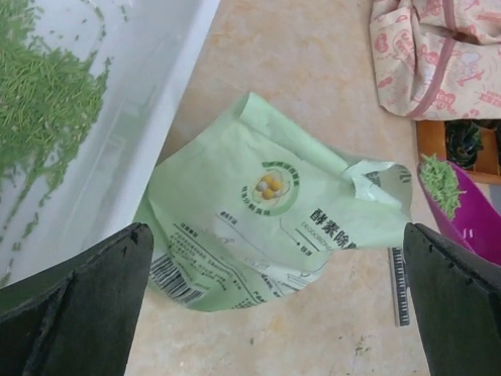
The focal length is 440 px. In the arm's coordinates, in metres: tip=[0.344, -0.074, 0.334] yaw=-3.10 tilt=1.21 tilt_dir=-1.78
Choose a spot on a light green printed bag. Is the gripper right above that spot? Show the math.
Light green printed bag: pixel (262, 200)
Where the gripper would land: (87, 271)
Error right in the picture ≈ 0.095 m
Error up in the picture ≈ 0.052 m
Picture right, in the arm's axes = (cos(yaw), sin(yaw)) = (cos(-3.10), sin(-3.10)) = (-0.999, -0.042)
Picture up, in the arm's axes = (-sin(yaw), cos(yaw)) = (0.042, -0.999)
Move = error right × picture right + error up × picture up = 0.095 × (-0.999, -0.042) + 0.052 × (0.042, -0.999) = (-0.093, -0.056) m
Target = tip + move = (0.344, -0.074) + (-0.093, -0.056) = (0.251, -0.130) m
Distance to move = √((-0.093)² + (-0.056)²) = 0.109 m
Lined up (within 0.02 m)? 0.109 ≥ 0.02, so no
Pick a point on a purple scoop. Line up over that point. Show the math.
Purple scoop: pixel (479, 228)
Where the gripper would land: (87, 271)
Error right in the picture ≈ 0.286 m
Error up in the picture ≈ 0.037 m
Picture right, in the arm's axes = (cos(yaw), sin(yaw)) = (cos(-3.10), sin(-3.10)) = (-0.999, -0.042)
Picture up, in the arm's axes = (-sin(yaw), cos(yaw)) = (0.042, -0.999)
Move = error right × picture right + error up × picture up = 0.286 × (-0.999, -0.042) + 0.037 × (0.042, -0.999) = (-0.284, -0.049) m
Target = tip + move = (0.344, -0.074) + (-0.284, -0.049) = (0.060, -0.123) m
Distance to move = √((-0.284)² + (-0.049)²) = 0.288 m
Already lined up (within 0.02 m)? 0.288 ≥ 0.02, so no
